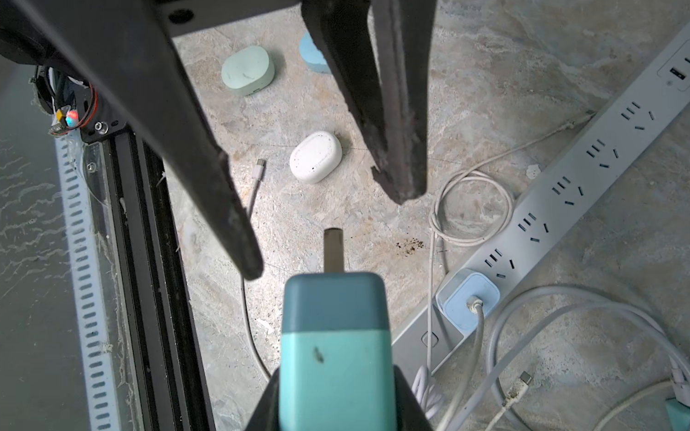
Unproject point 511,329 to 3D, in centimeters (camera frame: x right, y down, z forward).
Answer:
(16.1, 10.3, 31.2)

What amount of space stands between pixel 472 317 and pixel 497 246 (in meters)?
0.065

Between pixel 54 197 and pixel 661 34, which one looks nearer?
pixel 661 34

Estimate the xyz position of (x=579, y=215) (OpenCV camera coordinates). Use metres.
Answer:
(0.208, 0.000, 0.285)

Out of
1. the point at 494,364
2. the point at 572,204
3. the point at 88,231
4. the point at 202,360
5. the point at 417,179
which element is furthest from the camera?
the point at 88,231

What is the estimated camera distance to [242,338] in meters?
0.343

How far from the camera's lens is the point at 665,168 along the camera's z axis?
0.303 meters

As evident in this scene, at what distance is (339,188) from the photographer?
34.7cm

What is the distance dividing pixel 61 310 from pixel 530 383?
53.5cm

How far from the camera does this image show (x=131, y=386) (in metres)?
0.350

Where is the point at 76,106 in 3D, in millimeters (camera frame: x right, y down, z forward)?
(-362, -138, 398)

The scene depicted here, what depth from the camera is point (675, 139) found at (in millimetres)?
304

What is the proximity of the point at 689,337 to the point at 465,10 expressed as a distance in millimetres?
363

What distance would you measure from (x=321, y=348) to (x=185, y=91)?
60 mm

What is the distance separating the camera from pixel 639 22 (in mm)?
318

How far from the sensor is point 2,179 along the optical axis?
414 mm

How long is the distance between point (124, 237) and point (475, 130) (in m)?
0.430

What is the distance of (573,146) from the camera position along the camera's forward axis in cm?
29.1

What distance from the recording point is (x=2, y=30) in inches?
11.39

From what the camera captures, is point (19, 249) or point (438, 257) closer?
point (438, 257)

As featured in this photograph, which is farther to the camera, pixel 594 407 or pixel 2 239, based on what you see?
pixel 2 239

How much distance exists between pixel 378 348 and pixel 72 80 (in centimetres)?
52.7

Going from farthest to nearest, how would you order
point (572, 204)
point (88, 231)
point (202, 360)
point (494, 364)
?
point (88, 231)
point (202, 360)
point (494, 364)
point (572, 204)
